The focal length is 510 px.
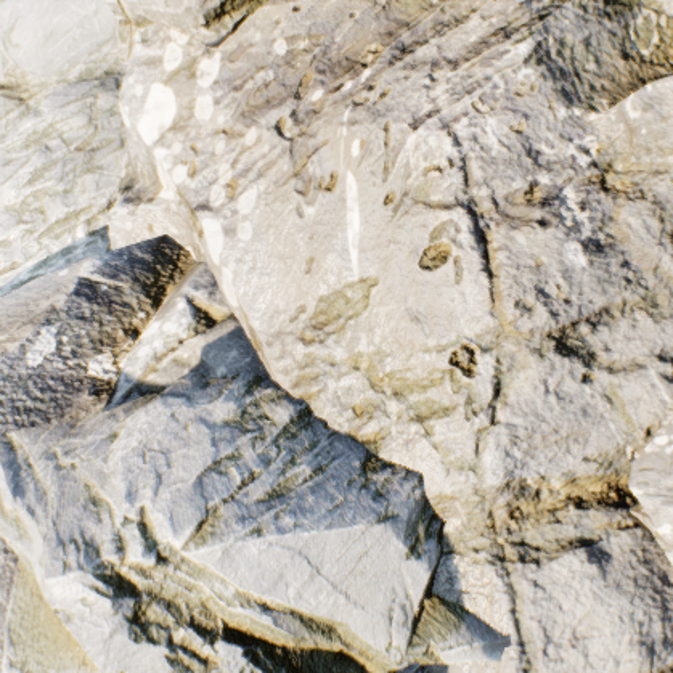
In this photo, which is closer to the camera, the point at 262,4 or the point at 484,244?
the point at 484,244

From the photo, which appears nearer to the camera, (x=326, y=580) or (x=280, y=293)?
(x=326, y=580)

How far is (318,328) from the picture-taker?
25.5ft

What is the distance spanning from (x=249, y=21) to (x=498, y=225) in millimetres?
5328

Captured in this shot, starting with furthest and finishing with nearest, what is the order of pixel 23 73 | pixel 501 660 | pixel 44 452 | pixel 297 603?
pixel 23 73 → pixel 44 452 → pixel 501 660 → pixel 297 603

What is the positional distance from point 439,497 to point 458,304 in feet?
8.71

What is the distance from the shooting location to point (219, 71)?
8.19m

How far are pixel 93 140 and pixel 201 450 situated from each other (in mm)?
8735

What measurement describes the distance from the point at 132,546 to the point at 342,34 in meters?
8.00

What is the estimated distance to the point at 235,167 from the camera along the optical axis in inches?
320

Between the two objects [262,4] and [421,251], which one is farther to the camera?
[262,4]

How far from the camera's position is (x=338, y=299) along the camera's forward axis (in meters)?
7.68

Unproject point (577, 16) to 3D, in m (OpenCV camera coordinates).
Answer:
(3.61, -4.81, 7.26)

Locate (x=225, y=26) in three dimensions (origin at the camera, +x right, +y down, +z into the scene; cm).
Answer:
(-185, -517, 797)

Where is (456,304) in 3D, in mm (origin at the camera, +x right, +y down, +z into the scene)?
(1674, -484, 7192)

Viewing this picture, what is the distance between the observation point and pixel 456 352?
7228mm

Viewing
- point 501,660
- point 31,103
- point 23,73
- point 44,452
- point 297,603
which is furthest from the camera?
point 23,73

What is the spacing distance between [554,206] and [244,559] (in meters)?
6.28

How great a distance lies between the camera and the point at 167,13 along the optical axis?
798 cm

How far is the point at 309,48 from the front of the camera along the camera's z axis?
7.94 meters

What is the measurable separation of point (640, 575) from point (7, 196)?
14374 millimetres

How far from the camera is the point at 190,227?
28.1ft

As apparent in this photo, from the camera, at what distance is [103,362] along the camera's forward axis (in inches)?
332
